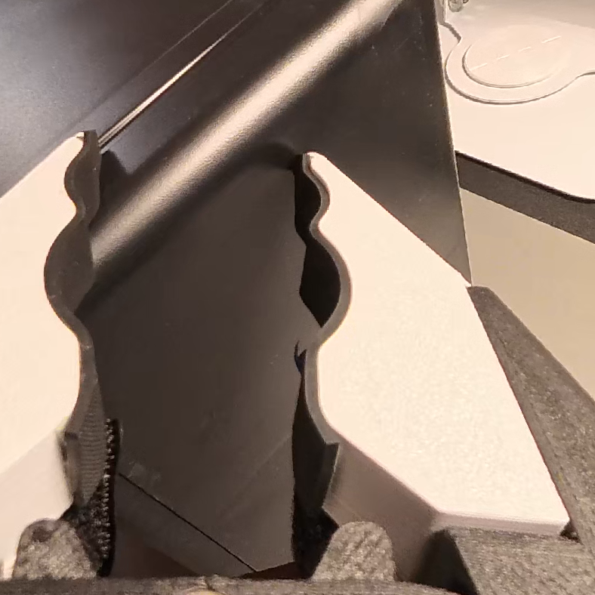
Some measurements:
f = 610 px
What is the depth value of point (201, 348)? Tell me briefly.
The depth is 6.3 in.
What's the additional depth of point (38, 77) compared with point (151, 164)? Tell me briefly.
Around 1.5 in deeper.
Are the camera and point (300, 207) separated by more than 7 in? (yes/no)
No
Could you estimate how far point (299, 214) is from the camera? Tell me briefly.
5.2 in.
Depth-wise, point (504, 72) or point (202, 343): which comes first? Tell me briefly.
That would be point (202, 343).
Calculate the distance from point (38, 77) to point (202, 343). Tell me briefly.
Somewhere around 3.8 in.
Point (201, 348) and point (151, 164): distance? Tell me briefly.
Close to 2.0 in.
